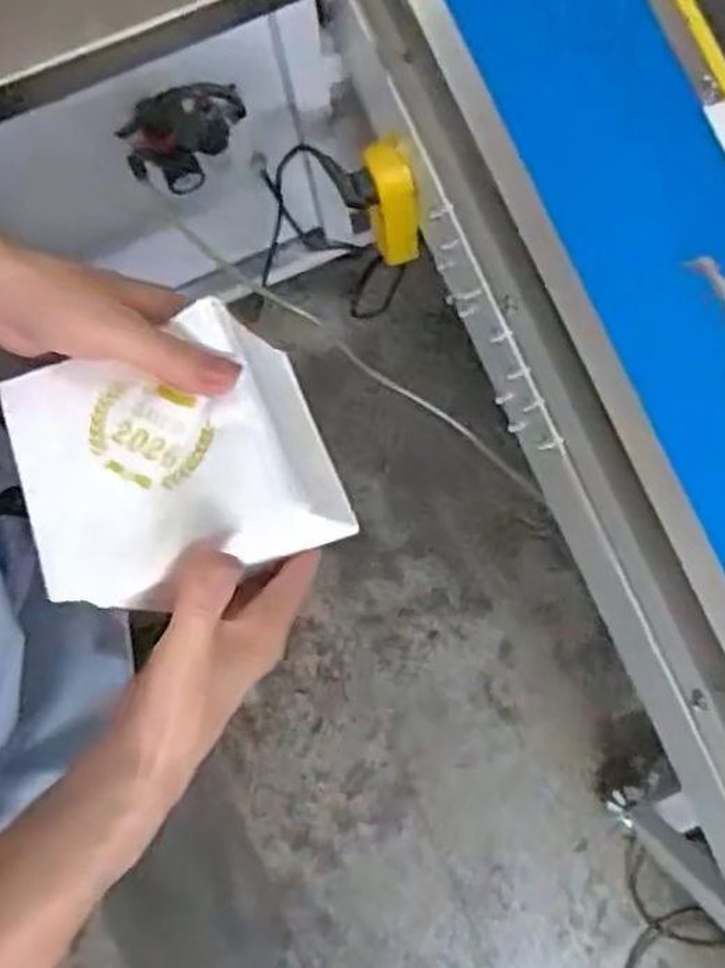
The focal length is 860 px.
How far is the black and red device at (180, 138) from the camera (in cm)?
91.1
